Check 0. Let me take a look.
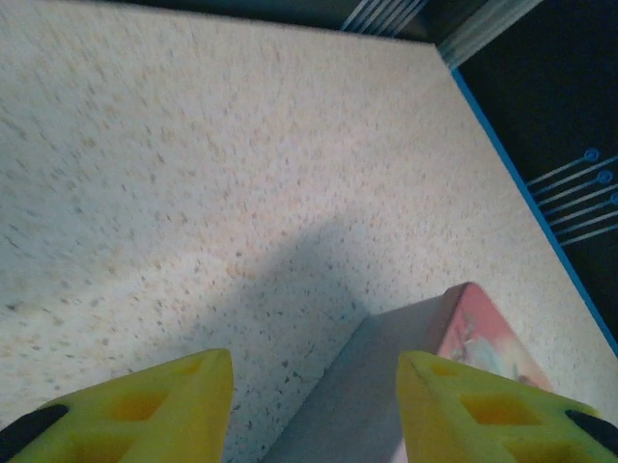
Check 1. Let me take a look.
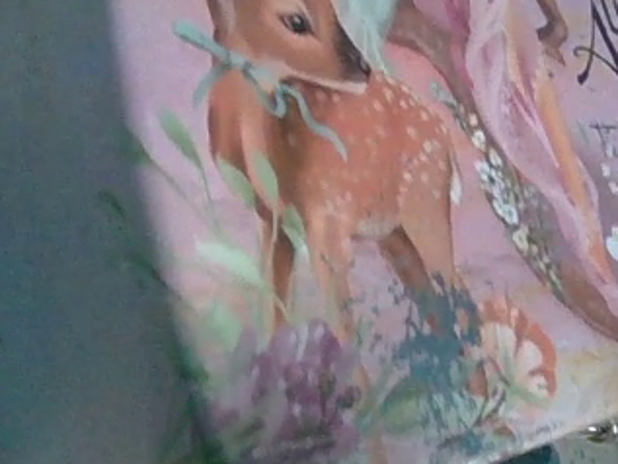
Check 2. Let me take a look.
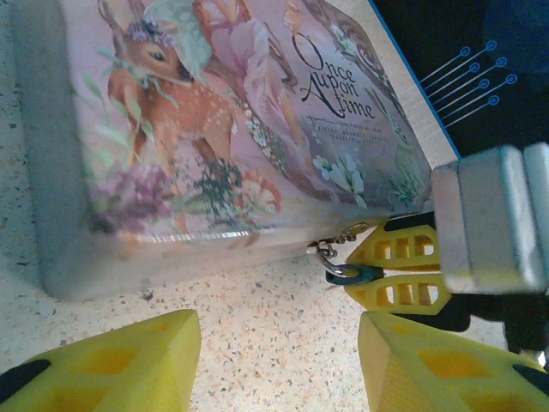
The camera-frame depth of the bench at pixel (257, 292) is 213mm.
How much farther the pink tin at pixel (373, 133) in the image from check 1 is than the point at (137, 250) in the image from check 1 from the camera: 24mm.
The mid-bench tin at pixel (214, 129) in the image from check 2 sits 125mm from the camera.
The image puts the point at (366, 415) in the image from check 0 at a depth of 162mm.
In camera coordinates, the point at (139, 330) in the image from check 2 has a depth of 77mm.
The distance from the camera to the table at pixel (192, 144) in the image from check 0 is 240mm.
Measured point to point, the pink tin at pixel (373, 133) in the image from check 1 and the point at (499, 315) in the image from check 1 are 35mm apart.
